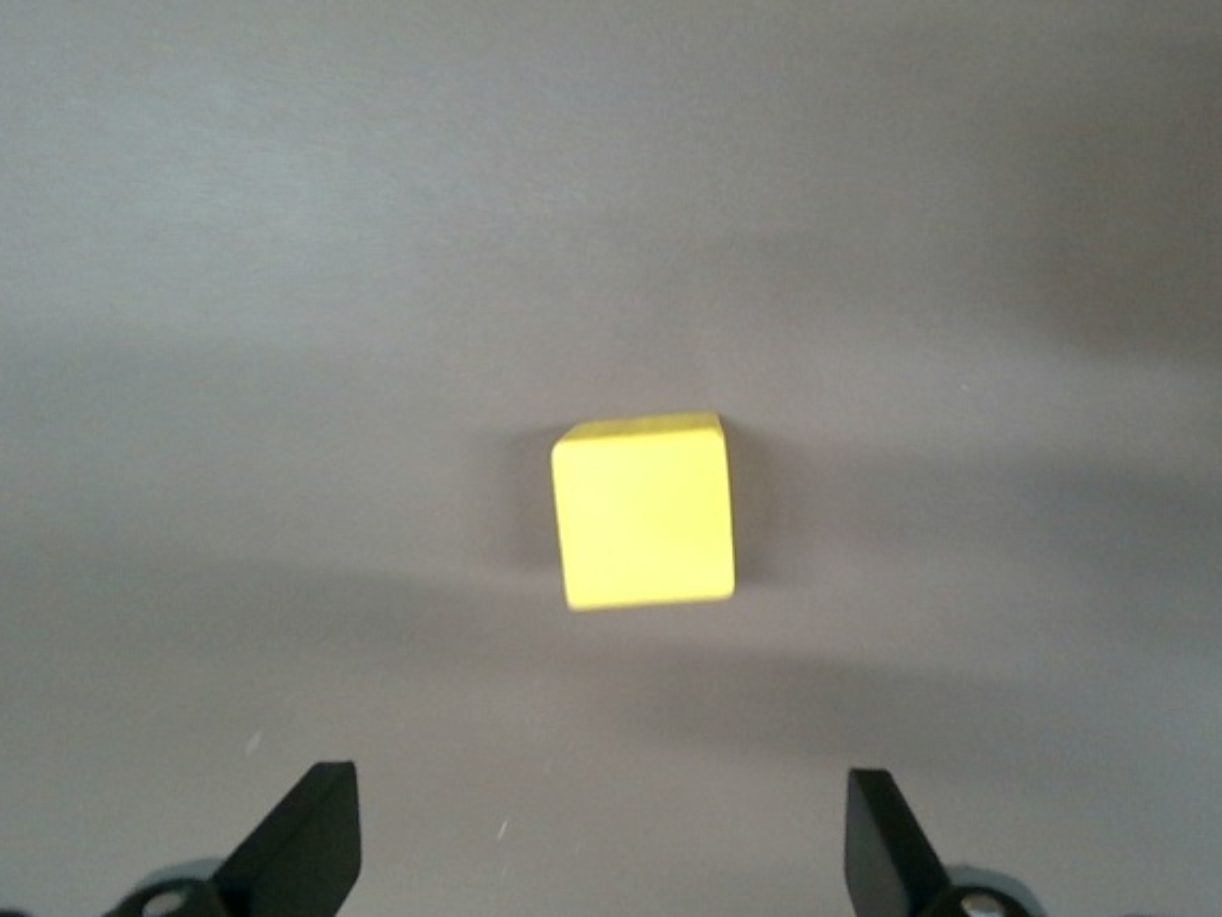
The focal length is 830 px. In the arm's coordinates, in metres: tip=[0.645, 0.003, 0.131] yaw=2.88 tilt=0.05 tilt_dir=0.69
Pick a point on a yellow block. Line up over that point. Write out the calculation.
Yellow block: pixel (641, 512)
Spot straight below the gripper: (641, 596)
Offset right in the image ≈ 0.003 m
Offset up in the image ≈ 0.040 m
Image right, in the arm's axes = (cos(yaw), sin(yaw)) = (cos(2.88), sin(2.88)) = (-0.966, 0.259)
Image up, in the arm's axes = (-sin(yaw), cos(yaw)) = (-0.259, -0.966)
Move = offset right × image right + offset up × image up = 0.003 × (-0.966, 0.259) + 0.040 × (-0.259, -0.966) = (-0.013, -0.038) m
New position = tip + move = (0.645, 0.003) + (-0.013, -0.038) = (0.632, -0.035) m
Distance to move = √((-0.013)² + (-0.038)²) = 0.040 m
Lined up before moving (within 0.02 m)? 0.040 ≥ 0.02, so no
